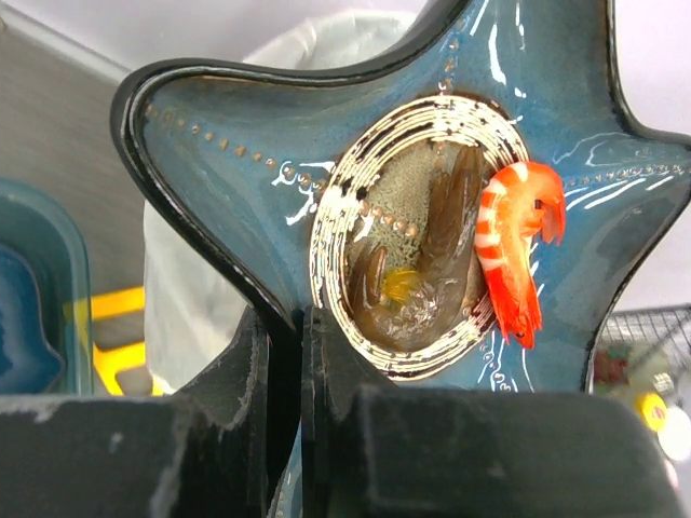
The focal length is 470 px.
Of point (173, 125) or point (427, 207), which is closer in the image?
point (173, 125)

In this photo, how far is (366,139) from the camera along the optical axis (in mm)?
148

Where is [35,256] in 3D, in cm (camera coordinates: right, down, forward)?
(-27.7, -0.2, 39.1)

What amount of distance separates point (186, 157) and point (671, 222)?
0.190 meters

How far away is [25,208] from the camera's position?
1.204 feet

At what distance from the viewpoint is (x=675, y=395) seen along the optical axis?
0.515 metres

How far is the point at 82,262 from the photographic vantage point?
15.06 inches

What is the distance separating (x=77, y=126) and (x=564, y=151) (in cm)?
47.3

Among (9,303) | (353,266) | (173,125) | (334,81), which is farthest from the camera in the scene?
(9,303)

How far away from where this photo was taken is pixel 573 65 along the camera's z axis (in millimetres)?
167

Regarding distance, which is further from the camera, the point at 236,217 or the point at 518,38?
the point at 518,38

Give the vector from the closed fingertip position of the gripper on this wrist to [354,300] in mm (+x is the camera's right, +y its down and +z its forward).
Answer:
(20, -5, 11)

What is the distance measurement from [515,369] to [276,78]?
0.156m

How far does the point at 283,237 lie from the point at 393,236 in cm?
4.3

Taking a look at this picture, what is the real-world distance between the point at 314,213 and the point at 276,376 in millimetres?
53

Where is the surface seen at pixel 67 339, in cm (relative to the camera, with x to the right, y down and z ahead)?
(-24.9, 7.2, 39.4)

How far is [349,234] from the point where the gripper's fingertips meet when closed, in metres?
0.032

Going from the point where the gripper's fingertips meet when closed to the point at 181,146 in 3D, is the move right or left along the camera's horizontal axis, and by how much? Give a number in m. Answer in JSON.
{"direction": "left", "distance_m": 0.023}

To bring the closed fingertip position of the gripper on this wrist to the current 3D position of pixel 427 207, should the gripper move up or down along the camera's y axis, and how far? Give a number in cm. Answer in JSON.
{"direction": "up", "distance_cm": 3.7}

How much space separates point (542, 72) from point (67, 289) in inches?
15.20

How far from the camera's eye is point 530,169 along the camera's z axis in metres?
0.180

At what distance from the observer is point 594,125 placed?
0.602 feet

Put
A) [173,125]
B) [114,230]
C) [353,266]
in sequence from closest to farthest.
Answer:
1. [173,125]
2. [353,266]
3. [114,230]

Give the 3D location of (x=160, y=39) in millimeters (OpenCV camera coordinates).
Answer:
(-186, -221, 452)

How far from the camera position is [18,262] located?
39.5 centimetres

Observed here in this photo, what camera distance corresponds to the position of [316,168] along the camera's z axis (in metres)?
0.140

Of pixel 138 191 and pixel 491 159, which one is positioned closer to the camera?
pixel 491 159
